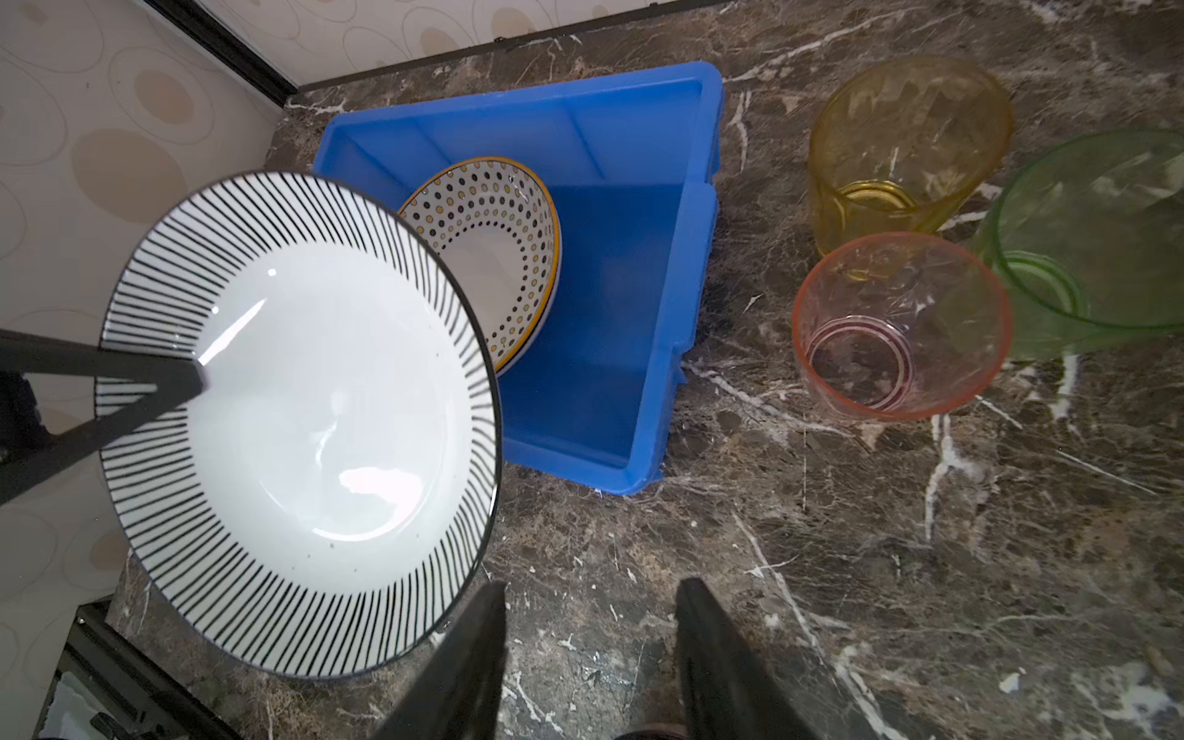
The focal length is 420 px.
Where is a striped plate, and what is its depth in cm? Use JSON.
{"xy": [306, 497], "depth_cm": 21.3}
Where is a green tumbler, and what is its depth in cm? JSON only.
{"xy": [1079, 191], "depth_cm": 19.4}
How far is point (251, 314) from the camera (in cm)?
20.5
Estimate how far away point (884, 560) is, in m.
0.244
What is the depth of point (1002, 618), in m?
0.220
